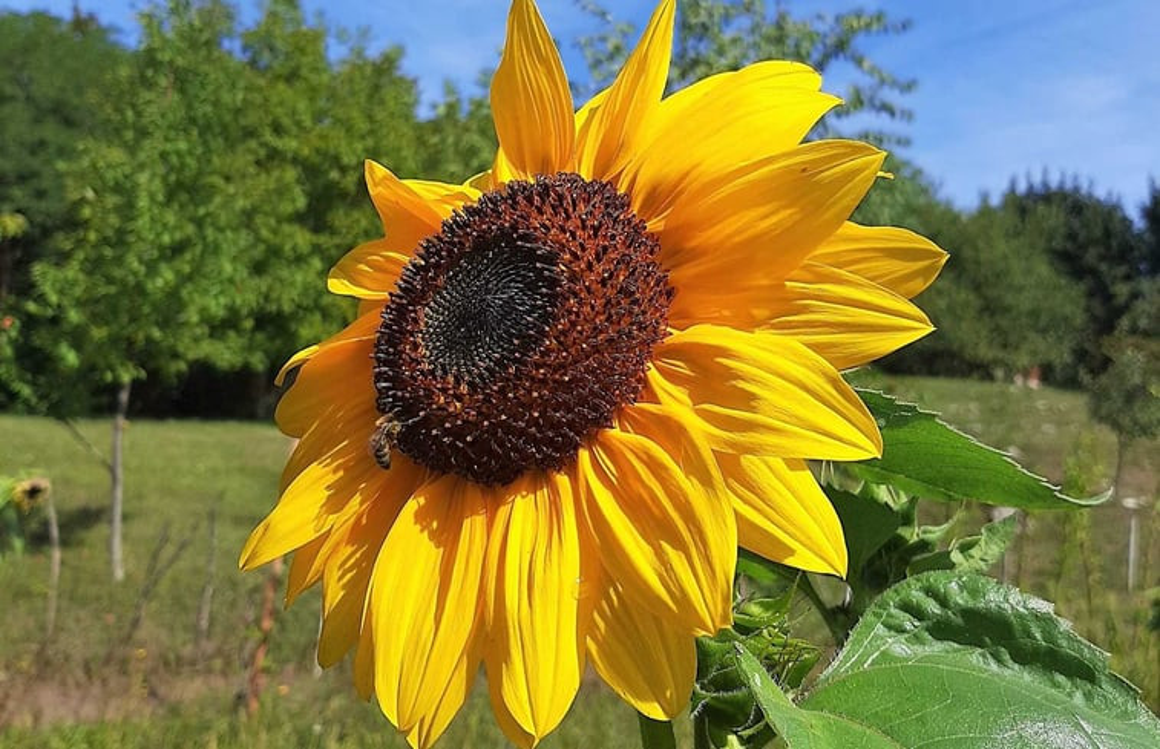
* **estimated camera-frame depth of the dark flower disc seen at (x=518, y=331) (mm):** 432
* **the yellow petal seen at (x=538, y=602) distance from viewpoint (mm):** 385
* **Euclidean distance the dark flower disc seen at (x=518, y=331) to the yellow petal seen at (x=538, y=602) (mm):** 83
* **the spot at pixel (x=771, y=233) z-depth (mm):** 394
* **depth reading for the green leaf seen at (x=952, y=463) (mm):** 385
